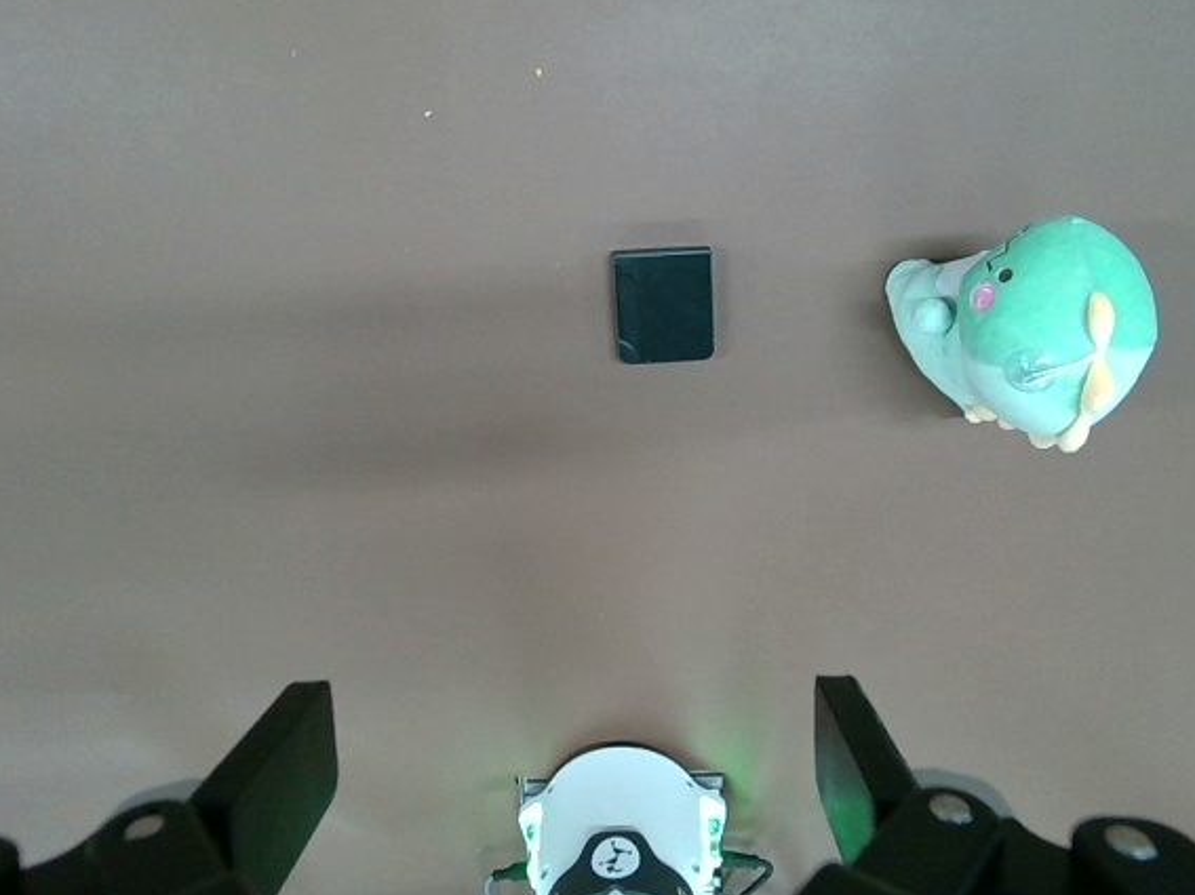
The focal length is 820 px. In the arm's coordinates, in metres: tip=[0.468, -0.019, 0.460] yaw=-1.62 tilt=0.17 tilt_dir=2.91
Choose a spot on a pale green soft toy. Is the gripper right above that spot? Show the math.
Pale green soft toy: pixel (1033, 331)
Going straight down, the gripper lands at: (626, 305)
Error right in the image ≈ 0.225 m
Error up in the image ≈ 0.011 m (measured parallel to the ground, though from here the point appears below the landing spot)
Image right, in the arm's axes = (cos(yaw), sin(yaw)) = (cos(-1.62), sin(-1.62)) = (-0.049, -0.999)
Image up, in the arm's axes = (-sin(yaw), cos(yaw)) = (0.999, -0.049)
Move = error right × image right + error up × image up = 0.225 × (-0.049, -0.999) + 0.011 × (0.999, -0.049) = (0.000, -0.225) m
Goal = tip + move = (0.468, -0.019) + (0.000, -0.225) = (0.468, -0.244) m
Distance to move = √(0.000² + (-0.225)²) = 0.225 m
Lined up (within 0.02 m)? 0.225 ≥ 0.02, so no
